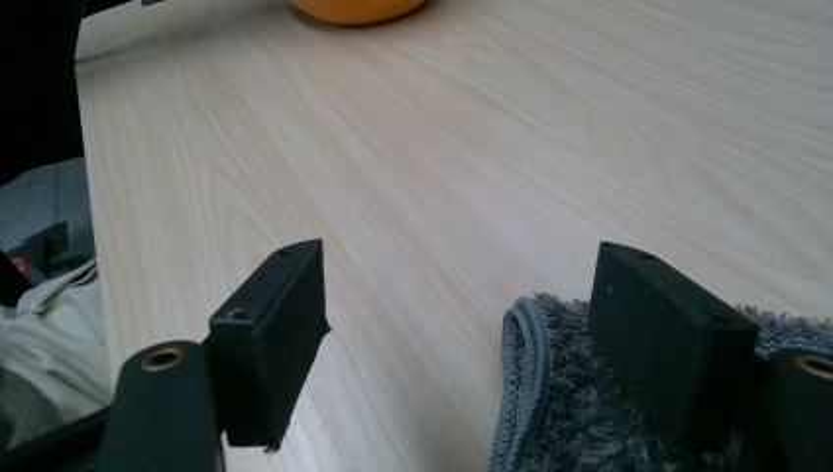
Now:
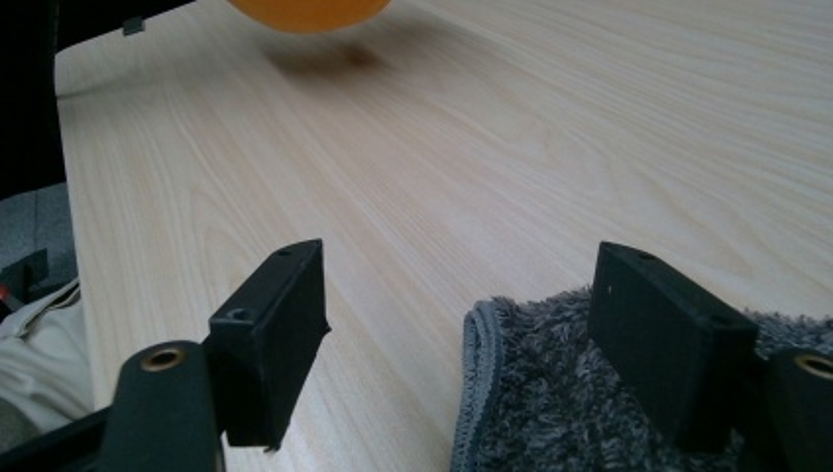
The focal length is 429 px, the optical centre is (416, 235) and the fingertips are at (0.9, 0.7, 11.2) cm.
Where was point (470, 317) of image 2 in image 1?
[511, 315]
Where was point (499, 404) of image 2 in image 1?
[547, 413]
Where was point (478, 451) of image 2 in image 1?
[523, 464]
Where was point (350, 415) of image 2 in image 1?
[378, 415]
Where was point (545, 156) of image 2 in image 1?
[588, 142]
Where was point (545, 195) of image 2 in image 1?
[588, 184]
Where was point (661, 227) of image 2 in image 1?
[718, 222]
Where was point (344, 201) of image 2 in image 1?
[371, 184]
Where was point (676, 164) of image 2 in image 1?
[734, 154]
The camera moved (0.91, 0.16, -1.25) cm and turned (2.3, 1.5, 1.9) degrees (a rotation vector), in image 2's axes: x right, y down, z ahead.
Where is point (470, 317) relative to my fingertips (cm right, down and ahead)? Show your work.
Match in image 1: (511, 315)
Lens distortion: small
Without the rotation = (511, 315) rotated by (-2.3, -1.5, -1.9) degrees = (503, 329)
Disparity in x = 503 - 470 = 33 px
Pixels from centre = 503 - 416 = 87 px
Depth = (focal length * move right - pixels from centre * move ahead) / disparity = (429 * 0.91 - 87 * (-1.25)) / 33 = (390.39 - (-108.75)) / 33 = 499.14 / 33 = 15.1 cm
Right of the camera = (x - centre x) * depth / focal length = (470 - 416) * 15.1 / 429 = 1.9 cm
Down from the camera = (y - centre y) * depth / focal length = (317 - 235) * 15.1 / 429 = 2.9 cm
From the fingertips = (right, down, depth) - fingertips = (1.9, 2.9, 15.1) - (0.9, 0.7, 11.2) = (1.0, 2.2, 3.9) cm
Between the fingers? no
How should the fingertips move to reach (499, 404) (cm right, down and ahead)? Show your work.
Match in image 1: (547, 413)
Lens distortion: small
Without the rotation = (547, 413) rotated by (-2.3, -1.5, -1.9) degrees = (543, 428)
Disparity in x = 543 - 499 = 44 px
Pixels from centre = 543 - 416 = 127 px
Depth = (focal length * move right - pixels from centre * move ahead) / disparity = (429 * 0.91 - 127 * (-1.25)) / 44 = (390.39 - (-158.75)) / 44 = 549.14 / 44 = 12.5 cm
Right of the camera = (x - centre x) * depth / focal length = (499 - 416) * 12.5 / 429 = 2.4 cm
Down from the camera = (y - centre y) * depth / focal length = (404 - 235) * 12.5 / 429 = 4.9 cm
From the fingertips = (right, down, depth) - fingertips = (2.4, 4.9, 12.5) - (0.9, 0.7, 11.2) = (1.5, 4.2, 1.3) cm
Between the fingers? no
